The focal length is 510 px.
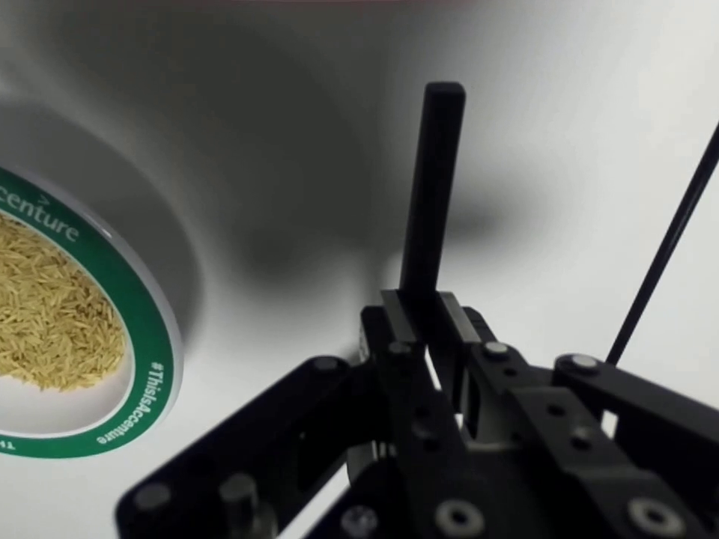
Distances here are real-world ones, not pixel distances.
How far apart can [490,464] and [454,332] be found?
0.052m

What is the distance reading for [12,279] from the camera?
0.216 meters

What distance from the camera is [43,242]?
0.204 metres

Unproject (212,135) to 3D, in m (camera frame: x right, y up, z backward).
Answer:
(-0.058, 0.053, -0.199)

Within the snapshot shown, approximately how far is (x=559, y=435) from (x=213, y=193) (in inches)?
6.58

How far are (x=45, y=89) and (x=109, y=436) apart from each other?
0.154 meters

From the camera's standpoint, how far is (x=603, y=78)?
0.187 m

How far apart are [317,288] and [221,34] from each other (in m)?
0.115

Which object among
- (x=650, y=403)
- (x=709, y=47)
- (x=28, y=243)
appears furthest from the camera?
(x=28, y=243)

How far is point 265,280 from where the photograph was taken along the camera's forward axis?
0.238 m

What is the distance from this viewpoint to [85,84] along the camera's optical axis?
188 millimetres

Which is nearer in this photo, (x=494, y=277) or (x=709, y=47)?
(x=709, y=47)

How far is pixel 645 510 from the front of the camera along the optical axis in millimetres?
73

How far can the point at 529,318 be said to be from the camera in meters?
0.248

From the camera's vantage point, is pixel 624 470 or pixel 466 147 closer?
pixel 624 470

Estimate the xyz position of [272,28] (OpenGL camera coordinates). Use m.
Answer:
(-0.030, 0.084, -0.177)

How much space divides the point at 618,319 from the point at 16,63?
0.276 metres

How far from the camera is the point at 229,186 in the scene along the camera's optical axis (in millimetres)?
211

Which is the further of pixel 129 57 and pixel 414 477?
pixel 129 57

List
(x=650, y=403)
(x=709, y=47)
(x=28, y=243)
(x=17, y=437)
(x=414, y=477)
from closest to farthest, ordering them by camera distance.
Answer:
(x=414, y=477), (x=650, y=403), (x=709, y=47), (x=28, y=243), (x=17, y=437)

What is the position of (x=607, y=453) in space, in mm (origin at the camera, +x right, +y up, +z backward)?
(40, -30, -86)

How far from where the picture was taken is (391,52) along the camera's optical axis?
0.596 ft

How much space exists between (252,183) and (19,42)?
0.323 feet
